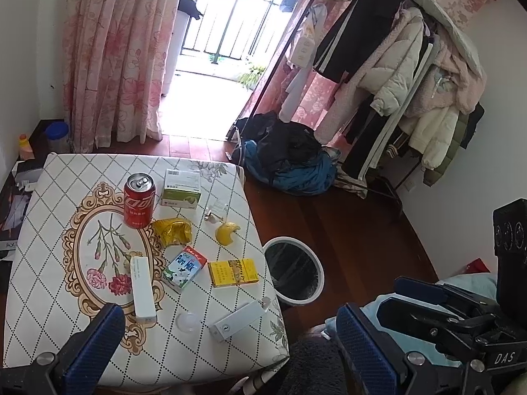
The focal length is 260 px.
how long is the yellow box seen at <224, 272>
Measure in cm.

10.5 cm

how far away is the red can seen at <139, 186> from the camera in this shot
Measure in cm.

47.2 cm

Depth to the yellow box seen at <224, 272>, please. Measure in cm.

54.2 cm

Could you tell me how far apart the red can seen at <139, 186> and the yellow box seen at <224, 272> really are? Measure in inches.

9.9 in

